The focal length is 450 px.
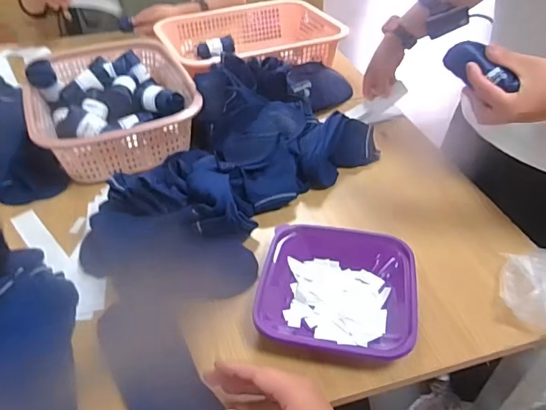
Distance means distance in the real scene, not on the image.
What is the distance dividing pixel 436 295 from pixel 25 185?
0.697 metres

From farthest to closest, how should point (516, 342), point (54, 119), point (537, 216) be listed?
point (54, 119) > point (537, 216) > point (516, 342)

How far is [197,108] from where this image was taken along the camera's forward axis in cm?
80.3

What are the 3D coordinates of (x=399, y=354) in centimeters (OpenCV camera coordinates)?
(13.7, 16.2, 49.4)

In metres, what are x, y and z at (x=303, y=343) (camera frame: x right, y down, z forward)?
(0.036, 0.161, 0.529)

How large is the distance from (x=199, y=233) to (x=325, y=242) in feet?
0.577

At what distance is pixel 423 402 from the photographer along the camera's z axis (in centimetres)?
119.7

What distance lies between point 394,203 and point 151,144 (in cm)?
42.9

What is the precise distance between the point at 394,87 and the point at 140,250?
57.9 centimetres

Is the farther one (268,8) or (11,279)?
(268,8)

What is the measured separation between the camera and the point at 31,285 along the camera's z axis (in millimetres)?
582

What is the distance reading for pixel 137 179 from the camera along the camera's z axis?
63.6 centimetres

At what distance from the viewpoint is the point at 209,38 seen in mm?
1236

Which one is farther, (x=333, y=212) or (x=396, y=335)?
(x=333, y=212)

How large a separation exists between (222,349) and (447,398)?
0.868 m

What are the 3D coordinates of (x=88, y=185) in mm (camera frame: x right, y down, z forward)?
(-326, -35, 804)

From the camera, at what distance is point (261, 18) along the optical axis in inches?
50.27

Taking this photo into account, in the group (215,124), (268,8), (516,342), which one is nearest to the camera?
(516,342)

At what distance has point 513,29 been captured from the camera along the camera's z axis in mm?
645

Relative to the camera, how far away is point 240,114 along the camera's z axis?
33.25 inches

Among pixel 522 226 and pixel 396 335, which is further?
pixel 522 226

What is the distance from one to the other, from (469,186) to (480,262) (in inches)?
6.84

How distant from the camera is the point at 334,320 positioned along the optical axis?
56.2 cm
